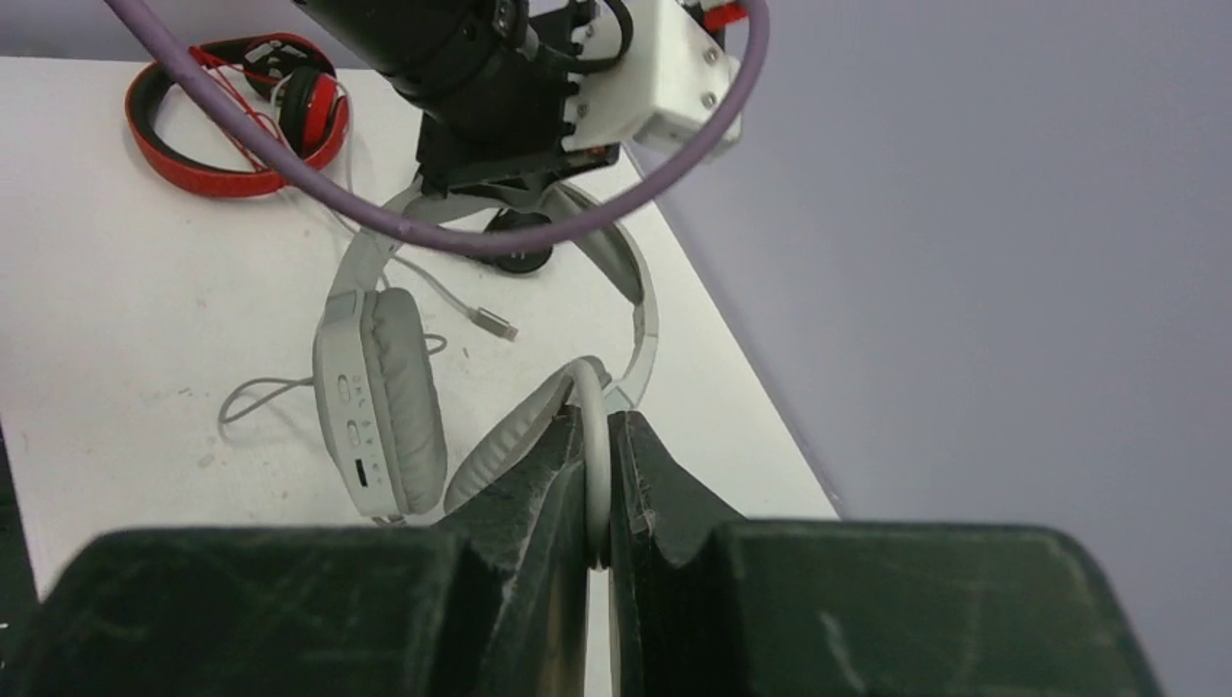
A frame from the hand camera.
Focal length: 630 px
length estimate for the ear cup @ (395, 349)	4.3 in
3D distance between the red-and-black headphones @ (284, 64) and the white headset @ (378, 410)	20.2 in
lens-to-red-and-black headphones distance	24.7 in
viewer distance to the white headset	11.4 in
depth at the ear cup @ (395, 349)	12.1 in
